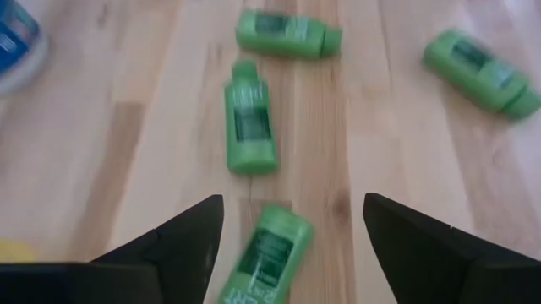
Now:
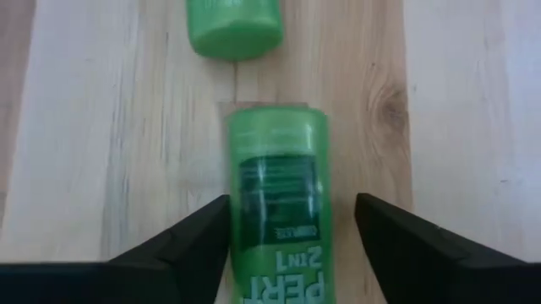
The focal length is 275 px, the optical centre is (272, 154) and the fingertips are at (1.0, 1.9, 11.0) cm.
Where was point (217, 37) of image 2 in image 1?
[243, 167]
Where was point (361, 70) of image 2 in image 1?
[323, 183]
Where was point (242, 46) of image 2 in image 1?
[255, 171]
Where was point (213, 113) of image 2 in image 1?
[236, 205]
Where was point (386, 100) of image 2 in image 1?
[338, 202]
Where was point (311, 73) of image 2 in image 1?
[294, 184]
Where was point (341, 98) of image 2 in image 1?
[311, 199]
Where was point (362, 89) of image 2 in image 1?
[323, 194]
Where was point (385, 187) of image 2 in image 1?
[337, 257]
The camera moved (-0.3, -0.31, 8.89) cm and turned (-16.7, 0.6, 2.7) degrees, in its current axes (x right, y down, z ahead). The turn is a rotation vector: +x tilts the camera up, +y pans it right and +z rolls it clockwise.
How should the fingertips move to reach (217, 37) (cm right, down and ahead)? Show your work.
Same point in image 1: (243, 167)
Lens distortion: small
Without the rotation = (243, 167) rotated by (16.7, -0.6, -2.7) degrees = (238, 87)
Disparity in y = 87 - 37 = 50 px
Pixels from centre = 87 - 154 = -67 px
Depth = (focal length * move down - pixels from centre * move ahead) / disparity = (275 * (-0.31) - (-67) * 8.89) / 50 = (-85.25 - (-595.63)) / 50 = 510.38 / 50 = 10.2 cm
Right of the camera = (x - centre x) * depth / focal length = (217 - 272) * 10.2 / 275 = -2.0 cm
Down from the camera = (y - centre y) * depth / focal length = (37 - 154) * 10.2 / 275 = -4.3 cm
Offset = (right, down, depth) - fingertips = (-2.0, -4.3, 10.2) - (1.0, 1.9, 11.0) = (-3.0, -6.2, -0.8) cm
Between the fingers? no
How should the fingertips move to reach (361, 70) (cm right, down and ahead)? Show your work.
Same point in image 1: (323, 183)
Lens distortion: small
Without the rotation = (323, 183) rotated by (16.7, -0.6, -2.7) degrees = (320, 100)
Disparity in x = 320 - 361 = -41 px
Pixels from centre = 320 - 272 = 48 px
Depth = (focal length * move right - pixels from centre * move ahead) / disparity = (275 * (-0.3) - 48 * 8.89) / (-41) = (-82.5 - 426.72) / (-41) = -509.22 / (-41) = 12.4 cm
Right of the camera = (x - centre x) * depth / focal length = (361 - 272) * 12.4 / 275 = 4.0 cm
Down from the camera = (y - centre y) * depth / focal length = (70 - 154) * 12.4 / 275 = -3.8 cm
Offset = (right, down, depth) - fingertips = (4.0, -3.8, 12.4) - (1.0, 1.9, 11.0) = (3.0, -5.7, 1.4) cm
Between the fingers? no
